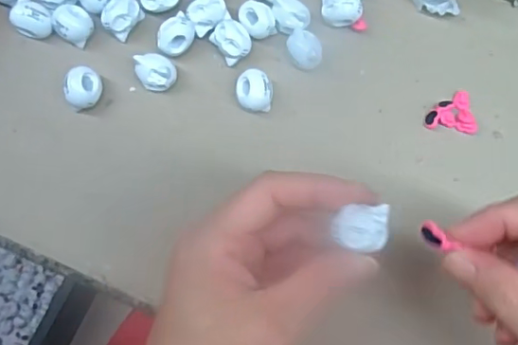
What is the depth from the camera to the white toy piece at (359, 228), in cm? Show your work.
Edges: (330, 228), (388, 228)
True span parallel to the image plane ≈ 2.6 cm
Span in pixels = 388 - 330 = 58 px
Focal length ≈ 550 px
Distance from the camera = focal length * true span / span in pixels = 550 * 2.6 / 58 = 24.7 cm
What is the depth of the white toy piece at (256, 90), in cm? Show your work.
Edges: (254, 68), (254, 112)
True span parallel to the image plane ≈ 2.7 cm
Span in pixels = 112 - 68 = 44 px
Distance from the camera = focal length * true span / span in pixels = 550 * 2.7 / 44 = 33.8 cm
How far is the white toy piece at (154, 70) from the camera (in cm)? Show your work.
Edges: (134, 71), (177, 71)
True span parallel to the image plane ≈ 2.6 cm
Span in pixels = 177 - 134 = 43 px
Distance from the camera = focal length * true span / span in pixels = 550 * 2.6 / 43 = 33.3 cm
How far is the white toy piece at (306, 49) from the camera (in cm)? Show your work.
Edges: (304, 29), (305, 70)
True span parallel to the image plane ≈ 2.6 cm
Span in pixels = sqrt((305 - 304)^2 + (70 - 29)^2) = 41 px
Distance from the camera = focal length * true span / span in pixels = 550 * 2.6 / 41 = 34.9 cm
